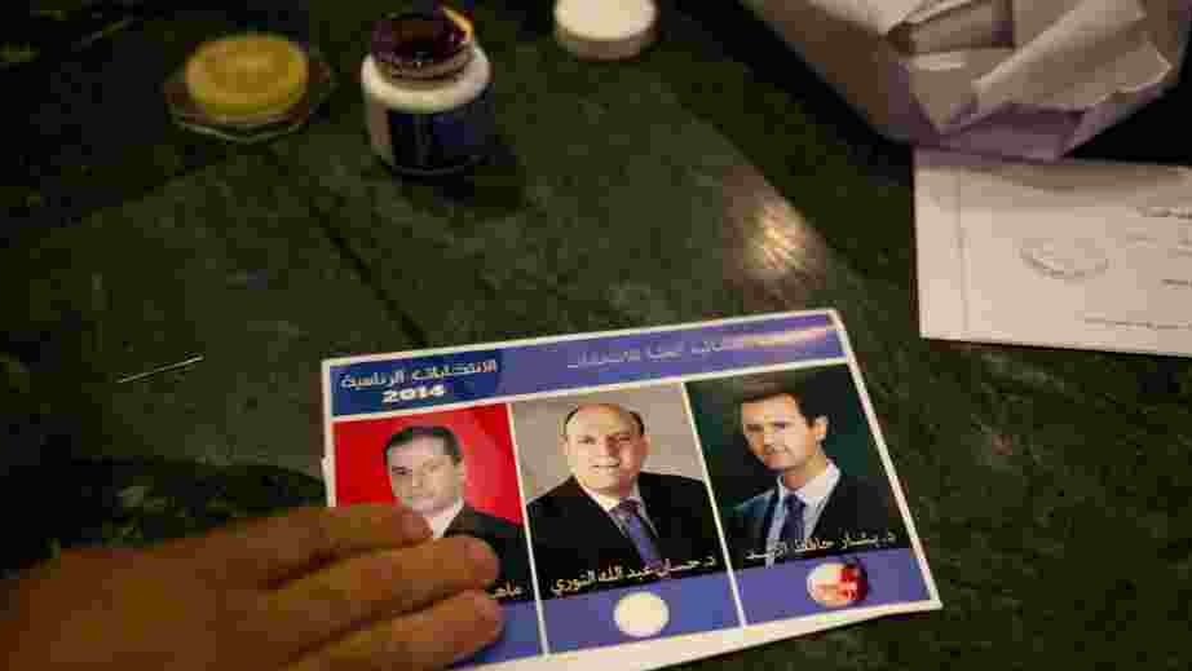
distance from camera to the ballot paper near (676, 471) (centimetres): 48.0
